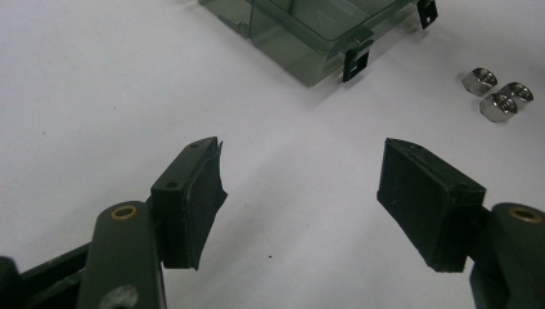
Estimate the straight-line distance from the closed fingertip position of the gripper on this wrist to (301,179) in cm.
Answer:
5.3

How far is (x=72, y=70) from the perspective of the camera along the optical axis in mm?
174

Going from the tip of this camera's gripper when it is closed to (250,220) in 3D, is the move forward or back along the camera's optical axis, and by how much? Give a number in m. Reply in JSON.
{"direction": "forward", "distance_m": 0.034}

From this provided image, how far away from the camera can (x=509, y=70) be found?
0.260 meters

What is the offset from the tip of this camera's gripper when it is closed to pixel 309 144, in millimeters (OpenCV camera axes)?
(13, -8, 65)

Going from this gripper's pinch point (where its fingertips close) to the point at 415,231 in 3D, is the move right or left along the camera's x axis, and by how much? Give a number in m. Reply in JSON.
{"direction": "right", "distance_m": 0.031}

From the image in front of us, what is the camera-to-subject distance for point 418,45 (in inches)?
10.05

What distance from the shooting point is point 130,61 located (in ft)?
0.610

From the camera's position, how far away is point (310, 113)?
0.622 ft

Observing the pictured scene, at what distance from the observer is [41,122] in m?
0.153

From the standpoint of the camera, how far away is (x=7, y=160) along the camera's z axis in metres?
0.140

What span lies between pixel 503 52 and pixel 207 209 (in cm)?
33.1

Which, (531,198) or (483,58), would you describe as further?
(483,58)

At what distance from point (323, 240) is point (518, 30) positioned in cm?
33.6

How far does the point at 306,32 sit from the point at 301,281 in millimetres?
140

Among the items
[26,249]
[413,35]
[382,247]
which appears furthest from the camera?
[413,35]

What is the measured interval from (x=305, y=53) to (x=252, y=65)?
0.137 feet

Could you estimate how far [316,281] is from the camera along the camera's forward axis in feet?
0.446

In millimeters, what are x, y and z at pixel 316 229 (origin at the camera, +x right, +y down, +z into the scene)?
(24, 40, 149)

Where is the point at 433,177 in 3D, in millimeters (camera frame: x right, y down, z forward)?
(41, 6, 71)

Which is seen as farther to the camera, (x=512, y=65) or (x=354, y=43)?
(x=512, y=65)

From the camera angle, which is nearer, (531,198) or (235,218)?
(235,218)

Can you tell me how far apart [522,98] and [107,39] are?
0.319 metres

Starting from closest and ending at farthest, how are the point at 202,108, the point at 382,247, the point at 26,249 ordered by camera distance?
the point at 26,249
the point at 382,247
the point at 202,108

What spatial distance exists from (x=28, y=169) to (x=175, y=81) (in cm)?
9.2

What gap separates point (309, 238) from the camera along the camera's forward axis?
0.146 meters

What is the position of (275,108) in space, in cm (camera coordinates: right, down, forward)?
(0.2, -3.1, 18.6)
